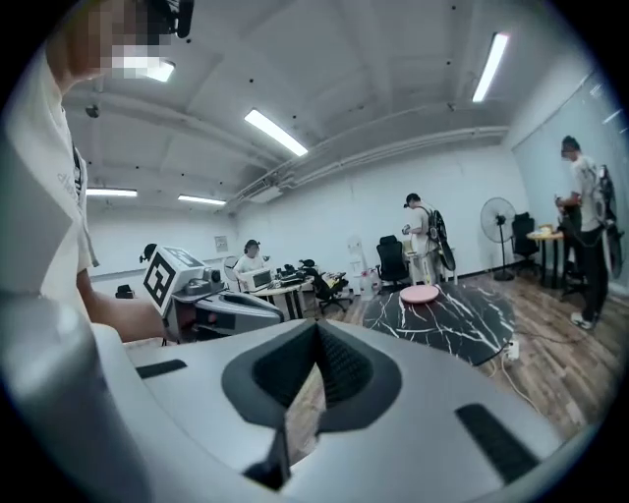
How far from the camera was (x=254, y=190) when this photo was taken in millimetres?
3557

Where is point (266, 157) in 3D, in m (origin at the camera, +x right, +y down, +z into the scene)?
(-1.176, -2.174, 3.059)

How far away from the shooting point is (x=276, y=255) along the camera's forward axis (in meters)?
4.317

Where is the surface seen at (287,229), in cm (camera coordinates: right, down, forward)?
(-82.8, -59.0, 408.8)

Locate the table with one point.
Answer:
[457,319]

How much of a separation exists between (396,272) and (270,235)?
11.595 ft

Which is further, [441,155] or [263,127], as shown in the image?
[441,155]

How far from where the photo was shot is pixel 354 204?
3.201m

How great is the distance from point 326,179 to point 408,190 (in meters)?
1.897

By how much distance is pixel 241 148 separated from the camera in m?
2.496

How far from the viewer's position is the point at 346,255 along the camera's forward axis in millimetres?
3347

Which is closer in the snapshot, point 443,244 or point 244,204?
point 443,244

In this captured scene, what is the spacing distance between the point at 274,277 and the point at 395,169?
3.174 m

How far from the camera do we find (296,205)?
3.919m

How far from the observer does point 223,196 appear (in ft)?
13.151

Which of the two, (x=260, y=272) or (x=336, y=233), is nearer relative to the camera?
(x=260, y=272)

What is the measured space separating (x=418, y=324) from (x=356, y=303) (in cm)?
219.9

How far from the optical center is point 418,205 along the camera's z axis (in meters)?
1.863
